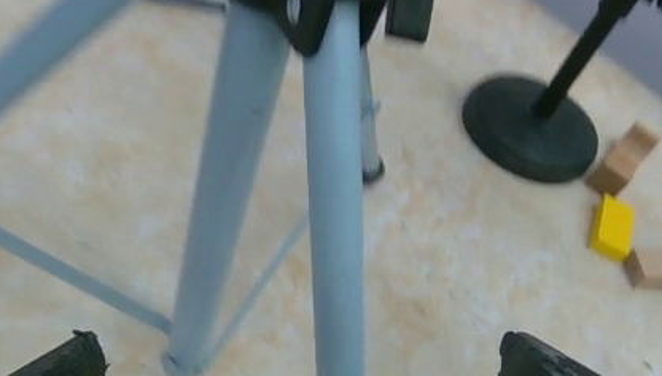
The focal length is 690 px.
A string stretched from the spot at (381, 359) to the spot at (19, 360) would measure 19.7 centimeters.
Measured from the camera, the spot at (258, 176) is 46.3 centimeters away.
The scene depth at the spot at (19, 360) is 33.5 centimeters.
Relative to the camera, the spot at (381, 359) sits at a depth of 39.5 centimeters.
